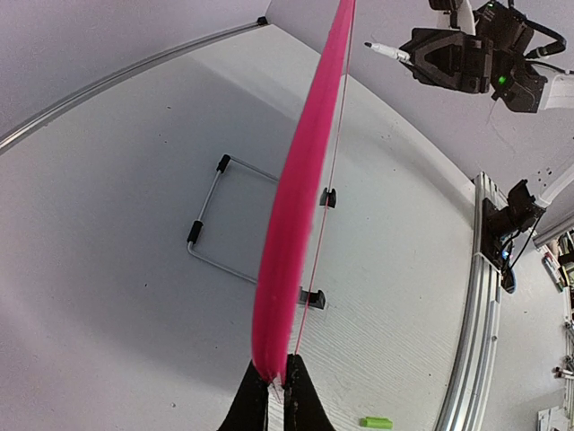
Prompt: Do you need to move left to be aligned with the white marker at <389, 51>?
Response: No

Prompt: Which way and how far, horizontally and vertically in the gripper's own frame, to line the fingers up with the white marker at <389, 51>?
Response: Right by 9.6 centimetres, up by 11.3 centimetres.

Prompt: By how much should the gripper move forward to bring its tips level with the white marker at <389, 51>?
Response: 20.8 centimetres.

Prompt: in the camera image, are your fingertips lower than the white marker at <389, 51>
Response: Yes.

